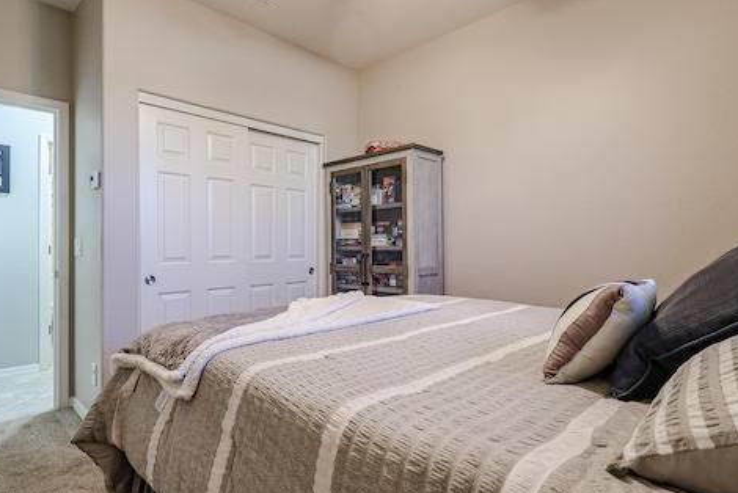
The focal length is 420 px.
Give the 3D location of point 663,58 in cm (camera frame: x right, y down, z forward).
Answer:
(161, -103, 241)

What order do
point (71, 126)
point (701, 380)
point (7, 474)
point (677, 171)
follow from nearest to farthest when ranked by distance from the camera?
1. point (701, 380)
2. point (7, 474)
3. point (677, 171)
4. point (71, 126)

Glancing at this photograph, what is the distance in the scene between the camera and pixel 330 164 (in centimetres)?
362

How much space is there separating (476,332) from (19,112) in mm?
4287

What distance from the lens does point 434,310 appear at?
1.86 metres

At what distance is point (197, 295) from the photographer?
9.34ft

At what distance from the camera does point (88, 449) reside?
1.33m

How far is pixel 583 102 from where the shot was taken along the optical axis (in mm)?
2690

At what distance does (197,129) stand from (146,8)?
29.7 inches

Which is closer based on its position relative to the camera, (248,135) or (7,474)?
(7,474)

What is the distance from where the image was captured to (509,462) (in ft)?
1.88

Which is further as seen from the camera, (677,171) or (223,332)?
(677,171)

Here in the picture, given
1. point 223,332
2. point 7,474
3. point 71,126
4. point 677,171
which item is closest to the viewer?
point 223,332

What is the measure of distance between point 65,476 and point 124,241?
1.25 metres

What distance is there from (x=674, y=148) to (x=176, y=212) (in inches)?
117

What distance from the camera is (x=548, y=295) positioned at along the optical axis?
2.80 metres

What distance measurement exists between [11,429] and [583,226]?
3683 millimetres

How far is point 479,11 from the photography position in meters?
3.06

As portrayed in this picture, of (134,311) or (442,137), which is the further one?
(442,137)

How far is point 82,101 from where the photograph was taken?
271 centimetres

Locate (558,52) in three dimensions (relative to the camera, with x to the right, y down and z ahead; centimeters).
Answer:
(121, -124, 279)

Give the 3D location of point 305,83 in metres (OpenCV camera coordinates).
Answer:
(-0.54, -1.36, 3.57)

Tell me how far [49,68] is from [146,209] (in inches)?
47.9
